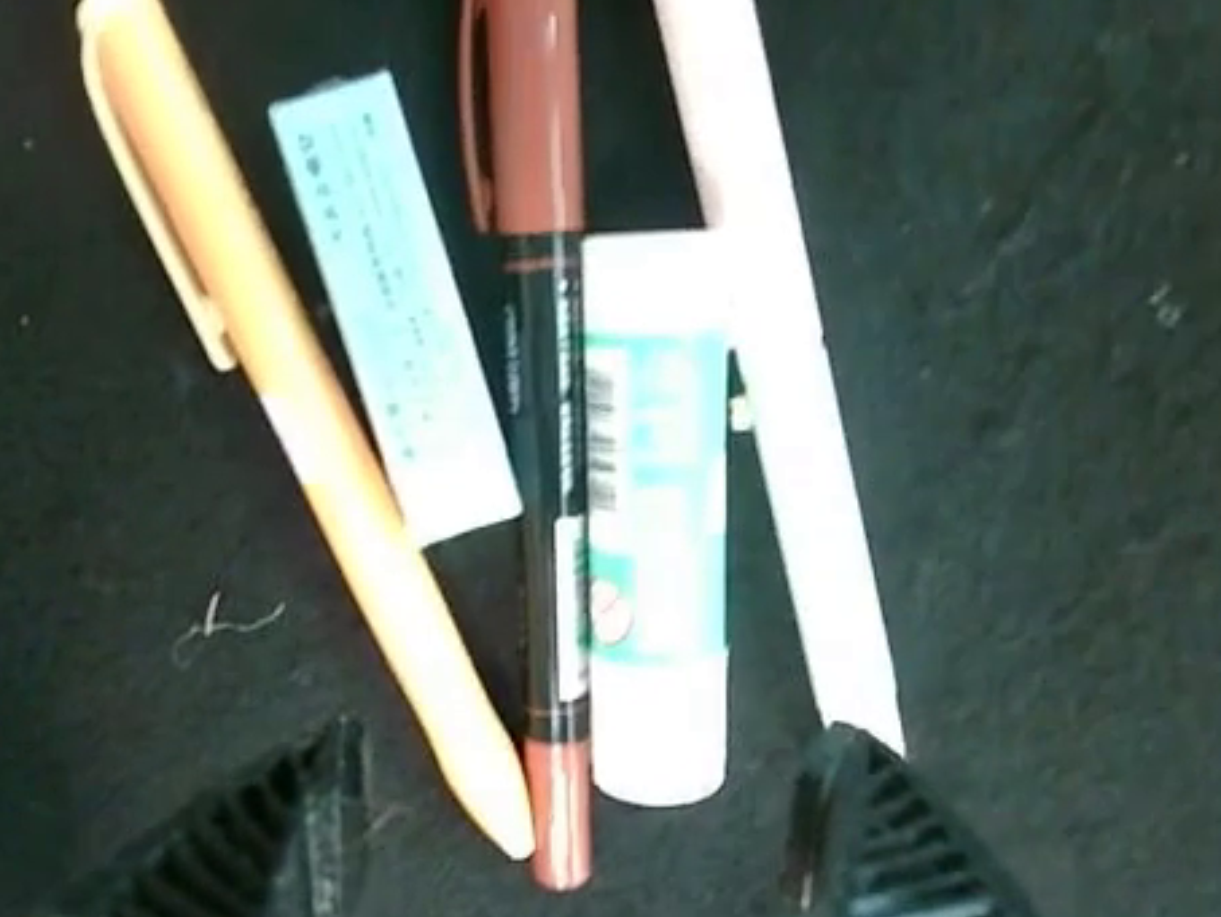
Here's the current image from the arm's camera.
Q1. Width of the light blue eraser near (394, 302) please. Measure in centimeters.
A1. 1.8cm

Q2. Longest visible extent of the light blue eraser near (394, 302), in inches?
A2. 2.6in

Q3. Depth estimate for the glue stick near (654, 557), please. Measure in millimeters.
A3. 176mm

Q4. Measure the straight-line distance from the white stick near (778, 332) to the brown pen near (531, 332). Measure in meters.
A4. 0.039m

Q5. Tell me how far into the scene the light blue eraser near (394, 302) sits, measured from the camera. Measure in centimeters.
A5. 17.5cm

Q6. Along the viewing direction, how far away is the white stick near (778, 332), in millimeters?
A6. 183mm

